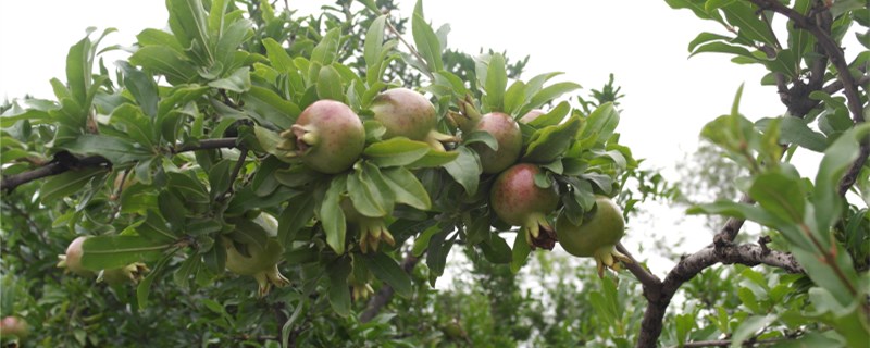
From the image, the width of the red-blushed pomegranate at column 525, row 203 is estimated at 5.6cm.
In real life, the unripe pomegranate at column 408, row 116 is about 7.8cm long.
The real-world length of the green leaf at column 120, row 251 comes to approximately 8.1cm.
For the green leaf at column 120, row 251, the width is 2.7cm.
